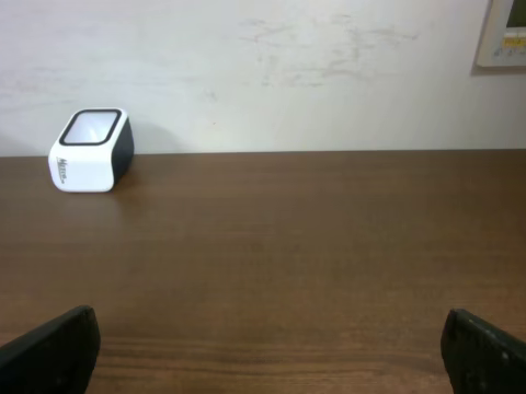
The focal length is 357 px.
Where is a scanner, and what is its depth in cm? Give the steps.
Pixel: (91, 150)
Edges: (51, 150), (134, 150)
Apparent span = 134 - 51 = 83 px
Physical span ≈ 11.6 cm
Distance = focal length * physical span / apparent span = 357 * 11.6 / 83 = 49.9 cm
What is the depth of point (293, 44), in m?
0.545
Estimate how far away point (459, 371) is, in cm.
8.6
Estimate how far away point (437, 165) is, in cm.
57.2
